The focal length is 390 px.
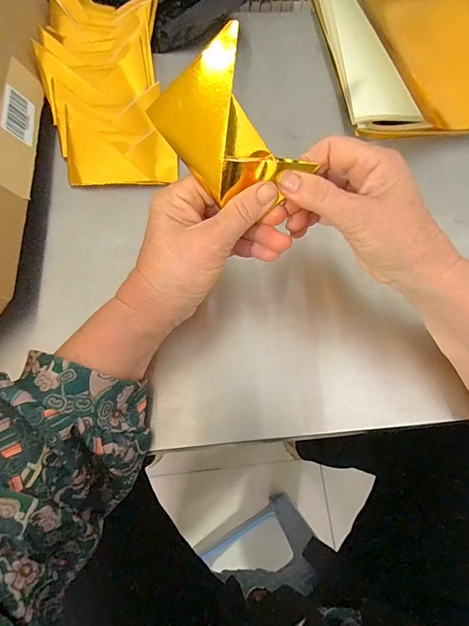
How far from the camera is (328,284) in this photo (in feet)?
1.27

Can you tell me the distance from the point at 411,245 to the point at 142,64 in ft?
1.09

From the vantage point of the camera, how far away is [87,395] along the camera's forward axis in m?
0.24

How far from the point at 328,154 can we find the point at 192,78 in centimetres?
10.1

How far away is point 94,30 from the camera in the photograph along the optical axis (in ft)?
1.34

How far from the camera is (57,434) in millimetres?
224

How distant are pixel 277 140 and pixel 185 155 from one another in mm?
185

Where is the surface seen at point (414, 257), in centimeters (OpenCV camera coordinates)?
(11.6, -3.5, 25.1)

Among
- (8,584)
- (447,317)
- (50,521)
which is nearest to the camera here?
(8,584)

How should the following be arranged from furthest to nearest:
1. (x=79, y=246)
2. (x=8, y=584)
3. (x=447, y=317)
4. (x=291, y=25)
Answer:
(x=291, y=25) > (x=79, y=246) > (x=447, y=317) > (x=8, y=584)

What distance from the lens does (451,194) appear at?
390mm

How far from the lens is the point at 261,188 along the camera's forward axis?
0.864 feet

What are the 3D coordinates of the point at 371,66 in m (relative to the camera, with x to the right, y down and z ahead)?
(0.141, -0.254, 0.403)

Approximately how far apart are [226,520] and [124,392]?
2.573ft

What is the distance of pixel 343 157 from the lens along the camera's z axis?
26.4 cm

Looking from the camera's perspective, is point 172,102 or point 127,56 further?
point 127,56

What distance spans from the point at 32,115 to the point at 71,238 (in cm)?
12.1

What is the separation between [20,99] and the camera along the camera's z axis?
1.160 feet

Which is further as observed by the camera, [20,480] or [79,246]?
[79,246]

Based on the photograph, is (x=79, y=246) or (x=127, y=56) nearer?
(x=79, y=246)

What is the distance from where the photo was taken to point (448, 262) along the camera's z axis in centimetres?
25.7

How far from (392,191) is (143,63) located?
0.30 metres

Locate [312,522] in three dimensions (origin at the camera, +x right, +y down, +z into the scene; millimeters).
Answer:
(187, 502, 938)
